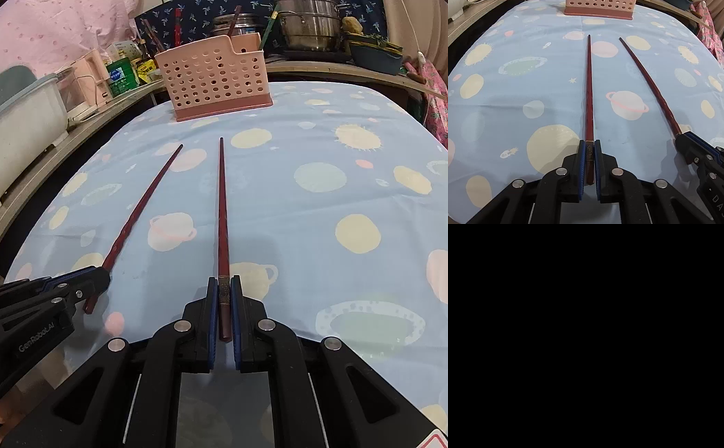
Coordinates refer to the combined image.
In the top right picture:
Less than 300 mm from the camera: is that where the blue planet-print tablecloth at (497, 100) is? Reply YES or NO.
YES
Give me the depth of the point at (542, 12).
approximately 304 mm
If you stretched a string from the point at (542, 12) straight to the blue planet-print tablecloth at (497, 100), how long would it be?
approximately 298 mm
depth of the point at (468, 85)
approximately 160 mm
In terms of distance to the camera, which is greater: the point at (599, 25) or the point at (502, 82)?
the point at (599, 25)
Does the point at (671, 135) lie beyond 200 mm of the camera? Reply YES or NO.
NO
